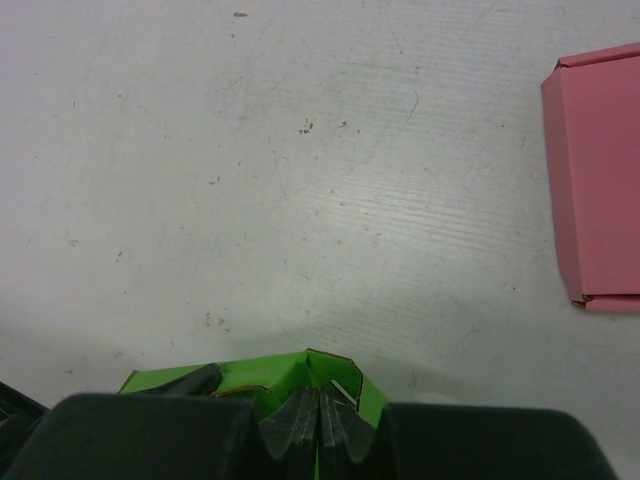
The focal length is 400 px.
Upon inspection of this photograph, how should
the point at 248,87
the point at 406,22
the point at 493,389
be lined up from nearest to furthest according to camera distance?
the point at 493,389 → the point at 406,22 → the point at 248,87

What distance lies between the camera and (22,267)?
1.144ft

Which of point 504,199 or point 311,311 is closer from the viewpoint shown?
point 504,199

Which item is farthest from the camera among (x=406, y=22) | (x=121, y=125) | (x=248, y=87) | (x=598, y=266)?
(x=121, y=125)

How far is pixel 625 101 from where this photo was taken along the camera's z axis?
0.618ft

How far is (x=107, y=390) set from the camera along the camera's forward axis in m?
0.307

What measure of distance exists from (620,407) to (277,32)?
31.2cm

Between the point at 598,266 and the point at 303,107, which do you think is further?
the point at 303,107

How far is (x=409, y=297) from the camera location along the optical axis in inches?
9.38

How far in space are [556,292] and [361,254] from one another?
0.111 m

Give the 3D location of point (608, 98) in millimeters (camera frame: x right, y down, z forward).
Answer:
(142, -69, 191)

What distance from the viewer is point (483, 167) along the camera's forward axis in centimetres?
23.1

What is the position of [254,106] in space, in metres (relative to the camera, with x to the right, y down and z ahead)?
(-0.046, -0.096, 0.285)

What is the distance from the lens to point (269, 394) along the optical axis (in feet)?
0.511

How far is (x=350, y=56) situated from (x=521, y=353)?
0.213 metres

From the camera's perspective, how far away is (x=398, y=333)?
23.8 cm

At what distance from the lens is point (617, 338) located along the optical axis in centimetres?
20.2

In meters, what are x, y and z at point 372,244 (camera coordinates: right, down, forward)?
(0.034, 0.004, 0.249)

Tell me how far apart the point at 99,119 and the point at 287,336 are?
0.247 meters

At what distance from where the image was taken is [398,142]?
0.816 ft

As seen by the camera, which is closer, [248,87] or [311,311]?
[311,311]

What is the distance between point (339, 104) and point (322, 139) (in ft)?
0.085

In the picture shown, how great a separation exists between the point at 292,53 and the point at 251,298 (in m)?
0.176
